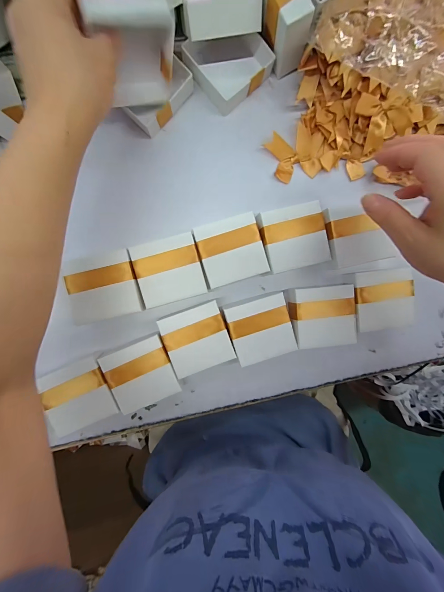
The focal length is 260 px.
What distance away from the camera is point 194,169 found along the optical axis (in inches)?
12.15

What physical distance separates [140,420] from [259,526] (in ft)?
0.57

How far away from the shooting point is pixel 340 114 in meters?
0.29

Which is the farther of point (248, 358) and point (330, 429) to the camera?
point (330, 429)

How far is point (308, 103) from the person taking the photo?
287 mm

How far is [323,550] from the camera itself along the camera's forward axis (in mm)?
184

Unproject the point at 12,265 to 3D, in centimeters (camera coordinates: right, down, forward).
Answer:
(-13.0, -1.9, 16.0)

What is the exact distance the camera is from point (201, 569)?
166 millimetres

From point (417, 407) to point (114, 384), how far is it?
30.53 inches

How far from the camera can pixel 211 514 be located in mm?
193

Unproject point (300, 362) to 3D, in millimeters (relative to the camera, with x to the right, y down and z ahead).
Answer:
(102, 86, 333)

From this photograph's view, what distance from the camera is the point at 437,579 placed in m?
0.16

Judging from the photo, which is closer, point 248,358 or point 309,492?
point 309,492

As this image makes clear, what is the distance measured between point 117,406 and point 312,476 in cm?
20.7

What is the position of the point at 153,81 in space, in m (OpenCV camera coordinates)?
(-0.072, -0.227, 0.273)

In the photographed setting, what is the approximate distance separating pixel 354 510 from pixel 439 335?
25.7cm

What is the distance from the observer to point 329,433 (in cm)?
36.1

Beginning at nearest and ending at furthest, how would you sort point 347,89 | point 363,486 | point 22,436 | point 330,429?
1. point 22,436
2. point 363,486
3. point 347,89
4. point 330,429

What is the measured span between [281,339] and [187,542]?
7.49 inches

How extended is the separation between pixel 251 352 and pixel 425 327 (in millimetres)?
236

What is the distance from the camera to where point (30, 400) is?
171mm

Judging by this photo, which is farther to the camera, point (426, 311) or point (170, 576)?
point (426, 311)

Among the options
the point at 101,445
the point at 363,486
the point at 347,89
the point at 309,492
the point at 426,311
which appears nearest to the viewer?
the point at 309,492
